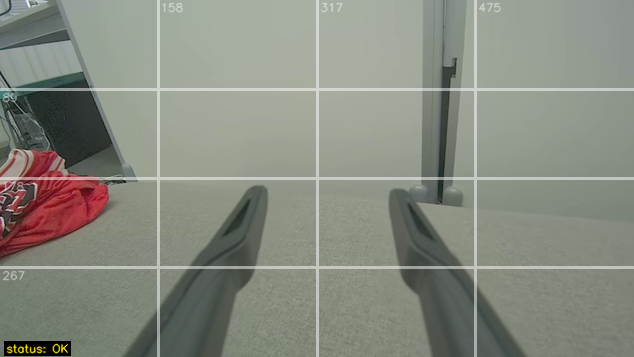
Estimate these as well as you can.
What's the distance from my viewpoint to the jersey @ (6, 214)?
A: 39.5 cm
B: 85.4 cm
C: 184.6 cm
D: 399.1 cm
A

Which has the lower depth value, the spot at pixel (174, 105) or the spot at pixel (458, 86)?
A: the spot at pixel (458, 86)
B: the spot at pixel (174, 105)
A

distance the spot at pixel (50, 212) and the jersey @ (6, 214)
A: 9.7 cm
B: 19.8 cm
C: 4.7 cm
C

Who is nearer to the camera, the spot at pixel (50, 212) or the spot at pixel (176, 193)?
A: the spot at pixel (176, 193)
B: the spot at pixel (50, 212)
B

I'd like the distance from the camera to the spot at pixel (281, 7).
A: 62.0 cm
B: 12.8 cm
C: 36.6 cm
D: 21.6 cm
A

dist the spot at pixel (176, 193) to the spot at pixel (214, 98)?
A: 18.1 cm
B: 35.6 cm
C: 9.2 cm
B

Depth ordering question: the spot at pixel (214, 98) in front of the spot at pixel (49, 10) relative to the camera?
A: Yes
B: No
A

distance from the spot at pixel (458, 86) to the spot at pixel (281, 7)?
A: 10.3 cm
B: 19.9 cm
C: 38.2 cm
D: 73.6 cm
C

